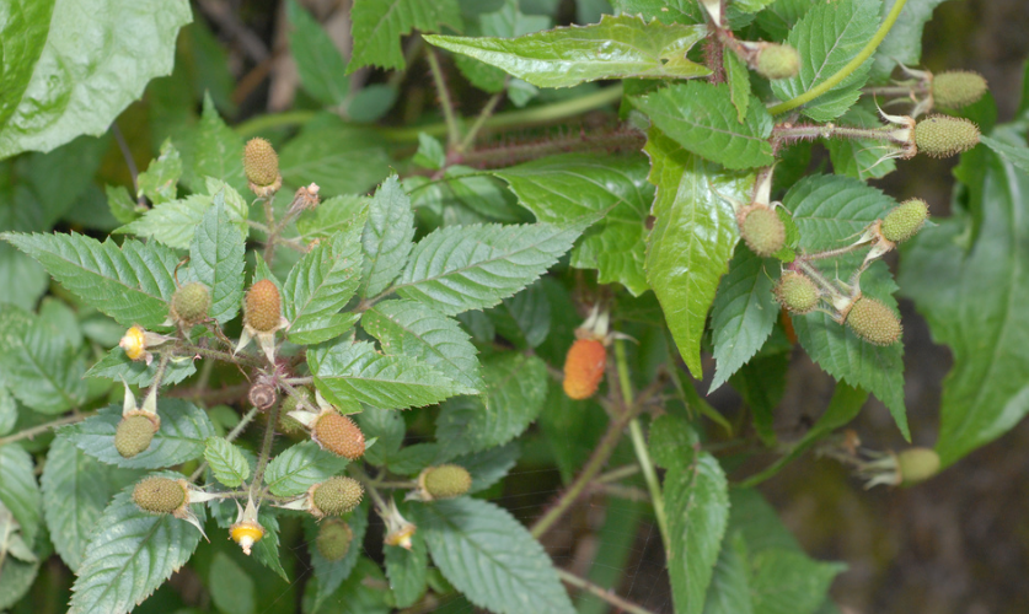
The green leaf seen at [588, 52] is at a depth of 208 millimetres.
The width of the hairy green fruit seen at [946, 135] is 9 millimetres.
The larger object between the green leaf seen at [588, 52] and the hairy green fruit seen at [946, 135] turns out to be the green leaf.
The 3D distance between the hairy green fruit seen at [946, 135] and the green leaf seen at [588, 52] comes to 81 millimetres.
